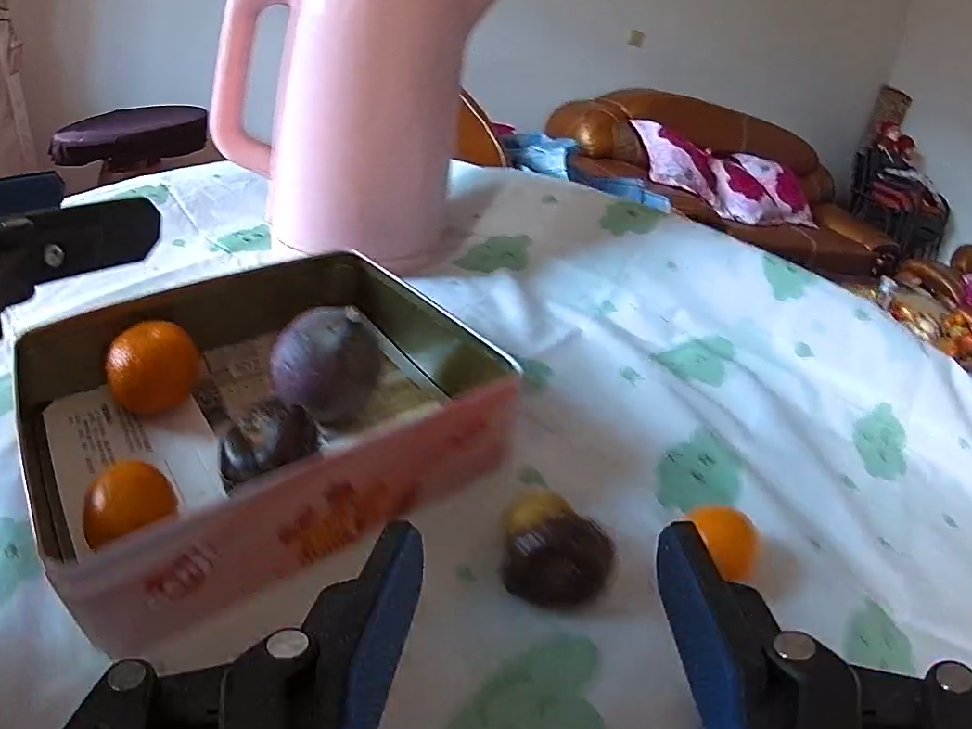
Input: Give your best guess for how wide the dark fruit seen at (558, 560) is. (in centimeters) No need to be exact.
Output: Just about 4 cm.
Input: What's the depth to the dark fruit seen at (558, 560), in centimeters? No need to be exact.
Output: I'd say 18 cm.
